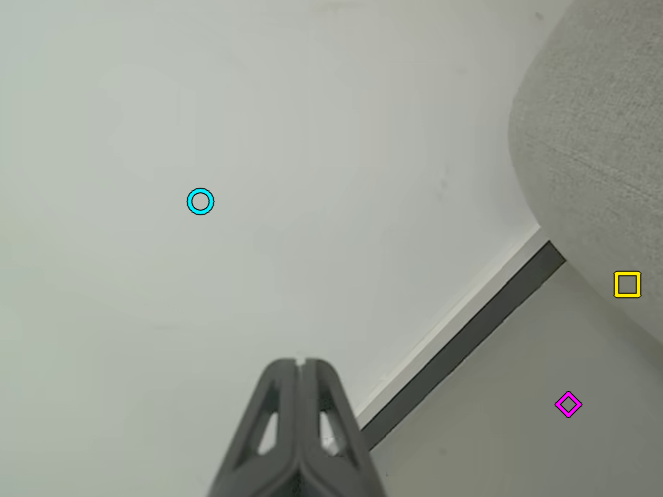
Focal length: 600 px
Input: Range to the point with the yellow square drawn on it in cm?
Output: 35.2 cm.
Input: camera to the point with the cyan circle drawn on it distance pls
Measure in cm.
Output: 70.6 cm.
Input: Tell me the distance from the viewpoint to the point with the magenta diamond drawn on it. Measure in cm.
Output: 66.7 cm.
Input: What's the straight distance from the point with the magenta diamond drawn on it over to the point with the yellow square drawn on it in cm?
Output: 36.6 cm.
